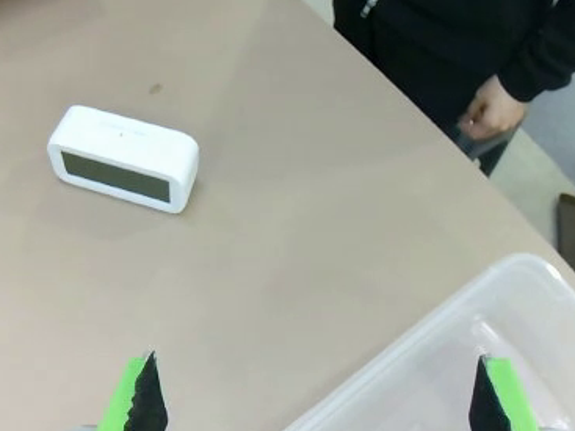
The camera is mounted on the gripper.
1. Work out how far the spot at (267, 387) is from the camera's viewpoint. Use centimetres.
48.2 centimetres
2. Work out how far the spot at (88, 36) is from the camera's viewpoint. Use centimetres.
63.7 centimetres
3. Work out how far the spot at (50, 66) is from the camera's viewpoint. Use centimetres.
60.8 centimetres
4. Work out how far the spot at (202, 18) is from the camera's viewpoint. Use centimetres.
67.5 centimetres
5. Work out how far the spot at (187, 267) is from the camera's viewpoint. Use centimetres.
52.3 centimetres
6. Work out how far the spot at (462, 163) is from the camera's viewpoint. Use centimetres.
62.7 centimetres
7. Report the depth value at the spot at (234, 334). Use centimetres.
50.0 centimetres
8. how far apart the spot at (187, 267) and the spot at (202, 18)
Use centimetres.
33.0 centimetres
